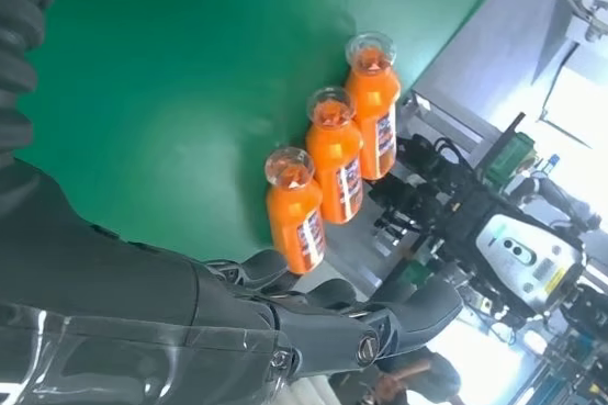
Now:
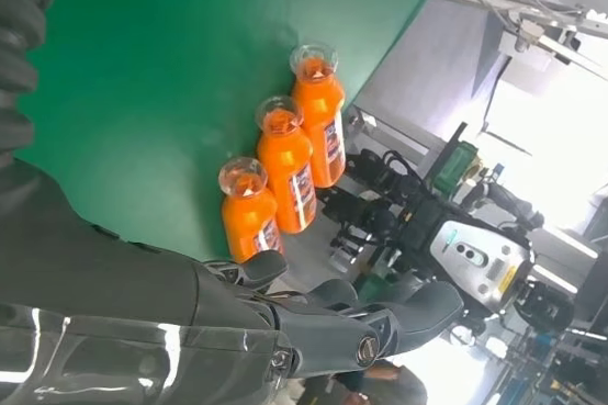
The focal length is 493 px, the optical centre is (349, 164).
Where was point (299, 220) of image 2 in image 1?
[344, 211]
